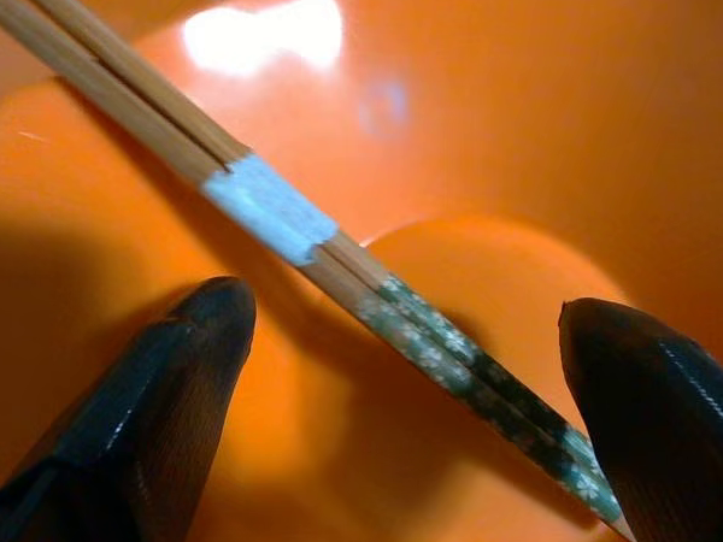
Estimate depth: pixel (497, 84).
Options: 14.7 cm | 71.1 cm | 6.7 cm | 32.4 cm
Answer: 14.7 cm
Which has the larger distance to the camera, pixel (82, 90) or pixel (410, 231)?
Options: pixel (82, 90) | pixel (410, 231)
Answer: pixel (410, 231)
Can you estimate how far pixel (82, 90) is from pixel (410, 231)?
Options: 9.3 cm | 17.0 cm
Answer: 9.3 cm
